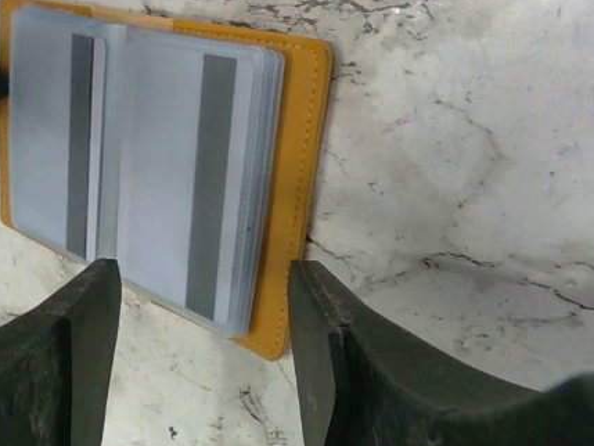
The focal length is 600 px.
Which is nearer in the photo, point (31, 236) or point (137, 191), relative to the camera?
point (137, 191)

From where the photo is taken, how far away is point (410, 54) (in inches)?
6.27

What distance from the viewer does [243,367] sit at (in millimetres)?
214

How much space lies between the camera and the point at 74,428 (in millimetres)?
99

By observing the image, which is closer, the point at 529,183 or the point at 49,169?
the point at 529,183

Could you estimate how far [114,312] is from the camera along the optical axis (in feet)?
0.44

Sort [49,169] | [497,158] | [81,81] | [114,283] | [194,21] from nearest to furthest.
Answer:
1. [114,283]
2. [497,158]
3. [194,21]
4. [81,81]
5. [49,169]

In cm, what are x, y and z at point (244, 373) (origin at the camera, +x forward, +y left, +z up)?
(21.4, 1.9, -5.3)

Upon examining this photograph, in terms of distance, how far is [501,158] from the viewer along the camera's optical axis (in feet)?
0.50

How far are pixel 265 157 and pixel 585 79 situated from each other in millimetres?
85

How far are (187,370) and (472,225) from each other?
0.408 feet

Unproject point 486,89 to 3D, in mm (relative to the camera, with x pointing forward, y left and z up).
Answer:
(152, -46, 33)

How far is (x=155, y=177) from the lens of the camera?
0.661 ft

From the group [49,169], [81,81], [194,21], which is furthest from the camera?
[49,169]

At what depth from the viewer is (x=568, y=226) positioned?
149 millimetres

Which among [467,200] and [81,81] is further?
[81,81]

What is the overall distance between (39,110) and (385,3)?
143mm

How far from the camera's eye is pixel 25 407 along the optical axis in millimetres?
75

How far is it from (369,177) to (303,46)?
42 mm

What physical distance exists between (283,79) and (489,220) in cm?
6.9

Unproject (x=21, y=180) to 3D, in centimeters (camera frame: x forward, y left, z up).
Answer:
(24.4, 11.8, 1.8)

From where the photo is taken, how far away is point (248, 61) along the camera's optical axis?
0.17m

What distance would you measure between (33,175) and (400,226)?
15.5 centimetres
